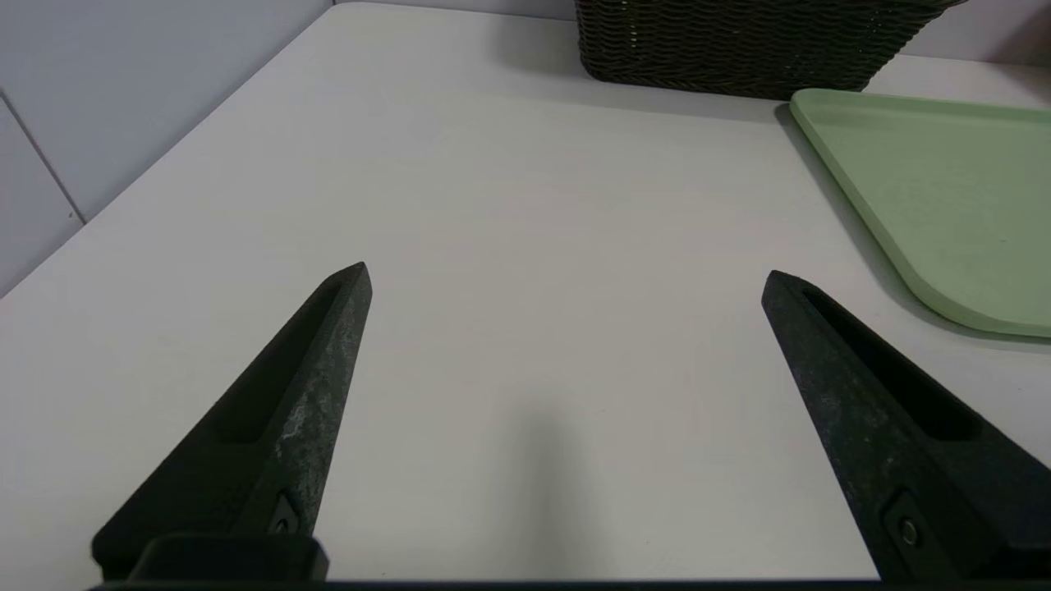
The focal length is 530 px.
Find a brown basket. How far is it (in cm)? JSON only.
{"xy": [750, 48], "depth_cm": 40.2}
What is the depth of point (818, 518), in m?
0.18
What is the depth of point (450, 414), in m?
0.20
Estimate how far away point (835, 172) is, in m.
0.34
